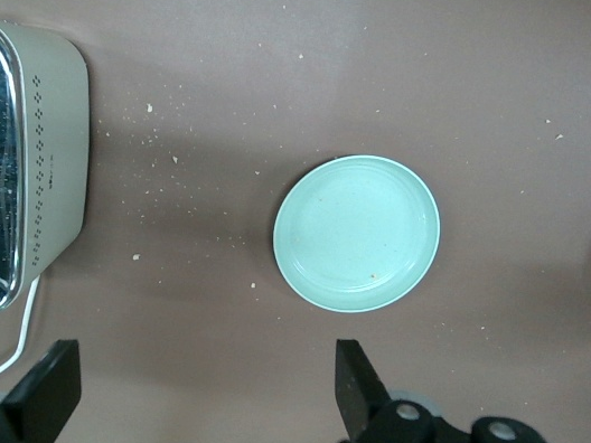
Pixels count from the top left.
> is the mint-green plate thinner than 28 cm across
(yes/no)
Yes
